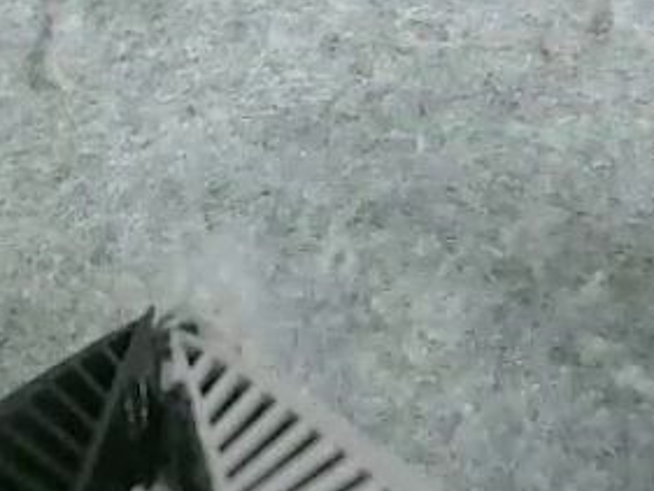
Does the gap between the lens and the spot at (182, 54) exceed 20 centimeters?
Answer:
yep
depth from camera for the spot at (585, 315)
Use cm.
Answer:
roughly 22.1 centimeters
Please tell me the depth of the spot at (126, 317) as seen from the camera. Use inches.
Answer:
roughly 8.6 inches
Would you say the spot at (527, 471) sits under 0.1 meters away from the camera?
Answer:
nope
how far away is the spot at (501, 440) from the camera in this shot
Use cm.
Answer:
roughly 20.4 centimeters
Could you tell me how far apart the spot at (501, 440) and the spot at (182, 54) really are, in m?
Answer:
roughly 0.129 meters
